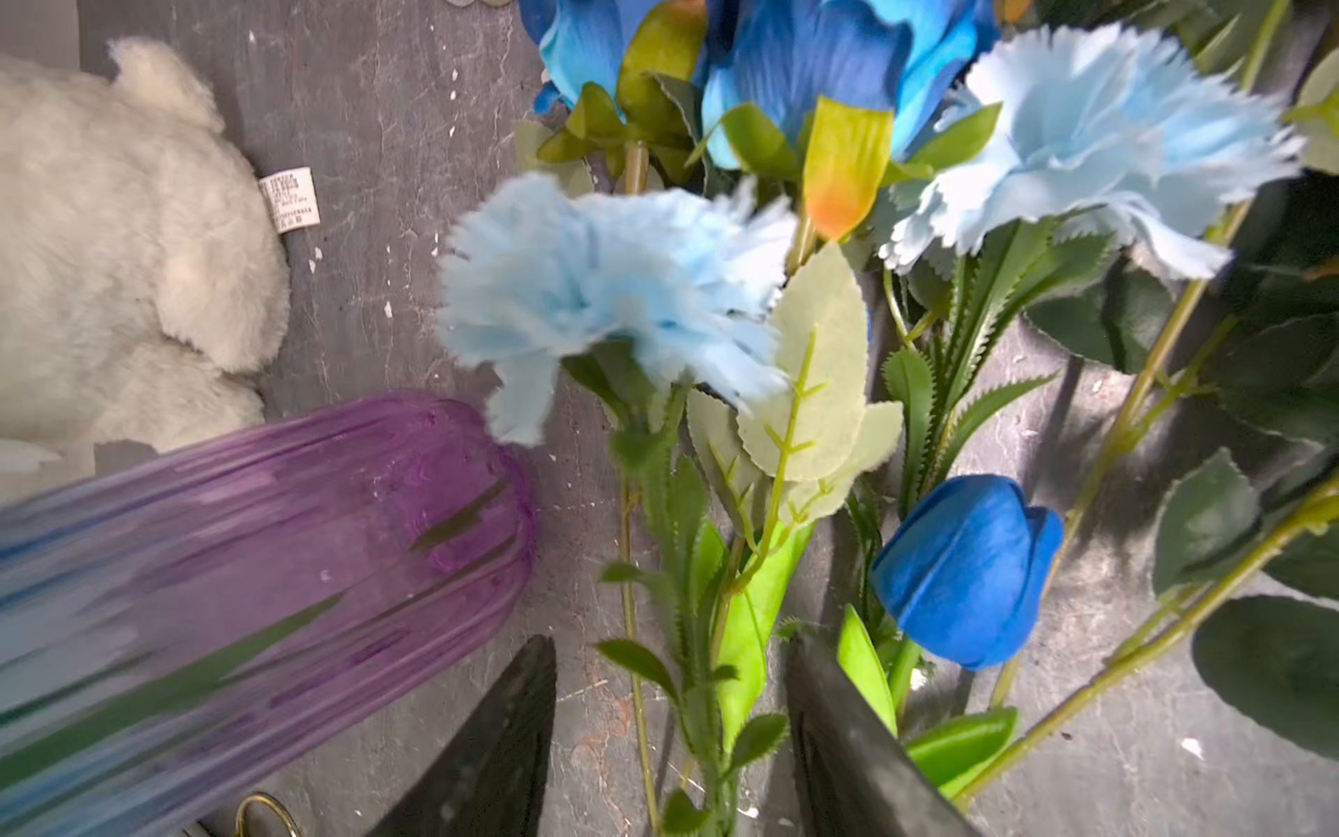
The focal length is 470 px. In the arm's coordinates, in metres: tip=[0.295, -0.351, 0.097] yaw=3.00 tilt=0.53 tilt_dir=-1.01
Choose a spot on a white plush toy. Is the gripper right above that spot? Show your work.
White plush toy: at (130, 254)
Spot straight below the gripper: (732, 559)
Offset right in the image: about -0.237 m
Offset up in the image: about 0.101 m
Image right, in the arm's axes = (cos(yaw), sin(yaw)) = (cos(3.00), sin(3.00)) = (-0.990, 0.141)
Image up, in the arm's axes = (-sin(yaw), cos(yaw)) = (-0.141, -0.990)
Move = offset right * image right + offset up * image up = -0.237 * (-0.990, 0.141) + 0.101 * (-0.141, -0.990) = (0.220, -0.133) m
Target = tip + move = (0.295, -0.351) + (0.220, -0.133) = (0.515, -0.484) m
Distance to move = sqrt(0.220^2 + (-0.133)^2) = 0.257 m
Lined up (within 0.02 m)? 0.257 >= 0.02, so no
